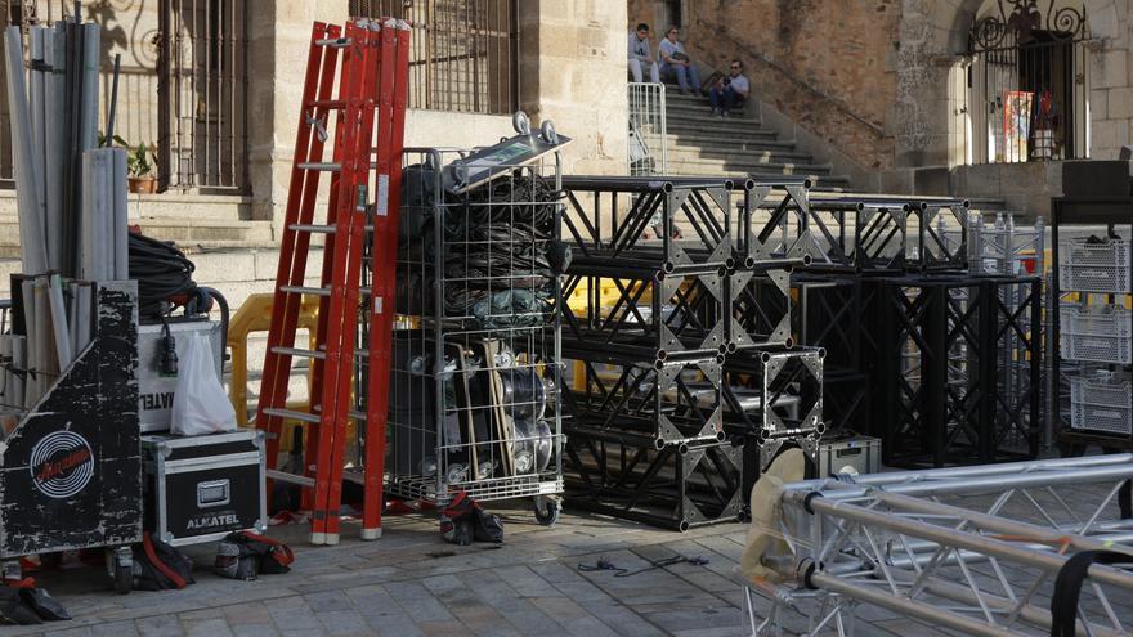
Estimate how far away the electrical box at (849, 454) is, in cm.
990.6
